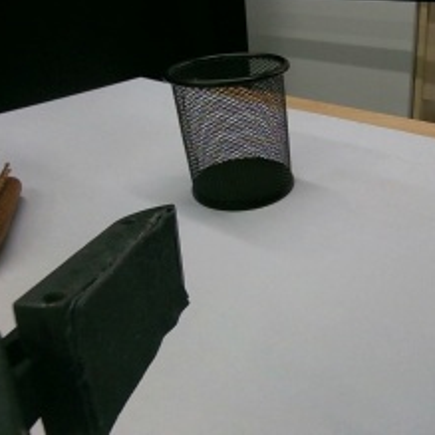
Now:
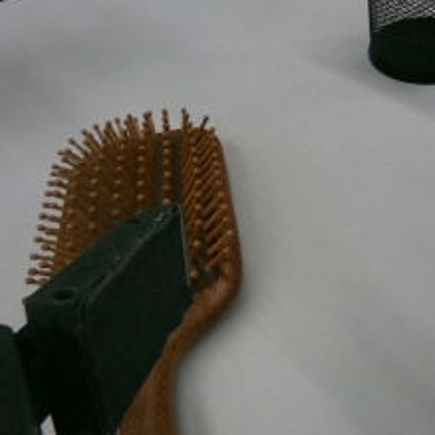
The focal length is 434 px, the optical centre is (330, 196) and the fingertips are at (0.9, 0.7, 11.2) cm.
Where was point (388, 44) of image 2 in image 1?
[208, 180]
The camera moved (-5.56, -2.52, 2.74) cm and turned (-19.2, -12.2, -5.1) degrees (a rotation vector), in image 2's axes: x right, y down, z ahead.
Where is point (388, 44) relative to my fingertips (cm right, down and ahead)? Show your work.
Match in image 1: (208, 180)
Lens distortion: small
Without the rotation = (208, 180) rotated by (19.2, 12.2, 5.1) degrees = (307, 22)
Disparity in x = 307 - 388 = -81 px
Pixels from centre = 307 - 330 = -23 px
Depth = (focal length × move right - pixels from centre × move ahead) / disparity = (434 × (-5.56) - (-23) × 2.74) / (-81) = (-2413.04 - (-63.02)) / (-81) = -2350.02 / (-81) = 29.0 cm
Right of the camera = (x - centre x) × depth / focal length = (388 - 330) × 29.0 / 434 = 3.9 cm
Down from the camera = (y - centre y) × depth / focal length = (44 - 196) × 29.0 / 434 = -10.2 cm
Offset = (right, down, depth) - fingertips = (3.9, -10.2, 29.0) - (0.9, 0.7, 11.2) = (3.0, -10.9, 17.8) cm
Between the fingers? no
